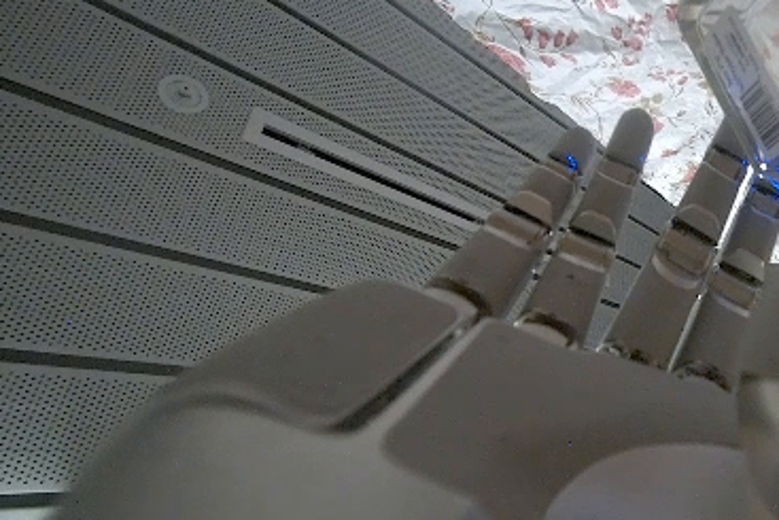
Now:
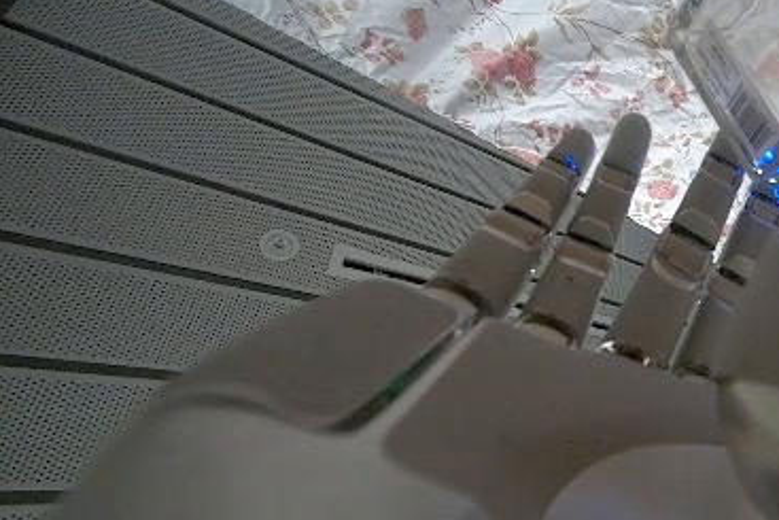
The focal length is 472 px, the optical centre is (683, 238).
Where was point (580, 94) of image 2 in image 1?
[583, 1]
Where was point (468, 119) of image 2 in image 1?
[447, 0]
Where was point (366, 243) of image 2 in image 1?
[291, 112]
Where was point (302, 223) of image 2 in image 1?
[217, 76]
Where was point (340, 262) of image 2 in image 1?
[259, 128]
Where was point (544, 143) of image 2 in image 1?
[532, 48]
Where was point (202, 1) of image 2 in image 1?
out of view
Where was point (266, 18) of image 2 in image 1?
out of view
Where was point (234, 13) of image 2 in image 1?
out of view
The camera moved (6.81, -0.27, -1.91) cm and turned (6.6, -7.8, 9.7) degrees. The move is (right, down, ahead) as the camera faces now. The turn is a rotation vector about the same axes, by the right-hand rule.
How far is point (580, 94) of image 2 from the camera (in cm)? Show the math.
In image 1: (583, 1)
Lens distortion: small, but non-square pixels can throw off triangulation
Depth: about 72.1 cm
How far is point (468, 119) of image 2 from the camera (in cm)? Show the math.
In image 1: (447, 0)
Lens distortion: small, but non-square pixels can throw off triangulation
Depth: about 77.4 cm
